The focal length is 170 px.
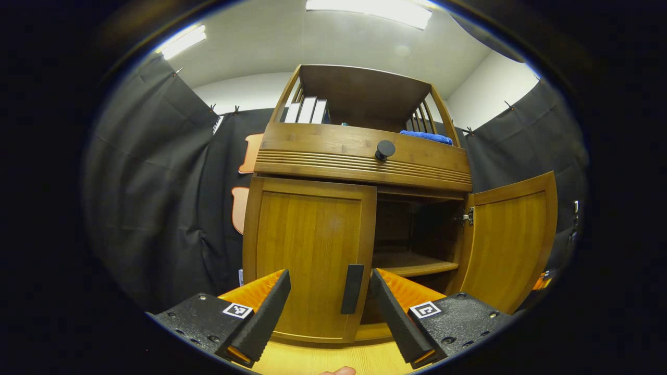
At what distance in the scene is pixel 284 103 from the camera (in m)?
0.47

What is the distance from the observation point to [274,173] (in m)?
0.35

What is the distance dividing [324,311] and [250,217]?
0.29 meters

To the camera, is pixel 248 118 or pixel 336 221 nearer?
pixel 336 221

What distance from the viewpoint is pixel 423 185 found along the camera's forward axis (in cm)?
34.6

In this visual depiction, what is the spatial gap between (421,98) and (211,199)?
1.34 meters

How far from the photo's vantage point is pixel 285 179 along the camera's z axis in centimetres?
34.6

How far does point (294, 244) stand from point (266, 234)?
0.06m

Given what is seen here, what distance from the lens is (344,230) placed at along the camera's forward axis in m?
0.33

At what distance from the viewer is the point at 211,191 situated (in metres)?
0.83

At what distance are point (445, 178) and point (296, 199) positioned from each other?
1.206ft

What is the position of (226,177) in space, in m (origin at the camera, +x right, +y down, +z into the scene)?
(-0.659, -0.092, 0.897)

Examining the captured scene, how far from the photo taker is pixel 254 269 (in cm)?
29.7

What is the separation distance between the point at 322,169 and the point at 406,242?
22.13 inches

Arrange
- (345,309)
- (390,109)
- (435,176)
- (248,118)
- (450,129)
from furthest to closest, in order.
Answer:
1. (248,118)
2. (390,109)
3. (450,129)
4. (435,176)
5. (345,309)

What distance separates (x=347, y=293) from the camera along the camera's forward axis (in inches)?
11.17

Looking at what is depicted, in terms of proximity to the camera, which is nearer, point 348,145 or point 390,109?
point 348,145

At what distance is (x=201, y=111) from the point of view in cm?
76.9

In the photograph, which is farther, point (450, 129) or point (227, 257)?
point (227, 257)

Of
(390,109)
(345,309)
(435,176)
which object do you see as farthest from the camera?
(390,109)

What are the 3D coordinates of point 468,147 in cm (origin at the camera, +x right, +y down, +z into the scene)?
(105.0, -38.2, 92.6)

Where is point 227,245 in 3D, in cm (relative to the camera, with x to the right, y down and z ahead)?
(-65.3, 38.9, 84.3)

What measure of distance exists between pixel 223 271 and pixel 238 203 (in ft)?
1.76
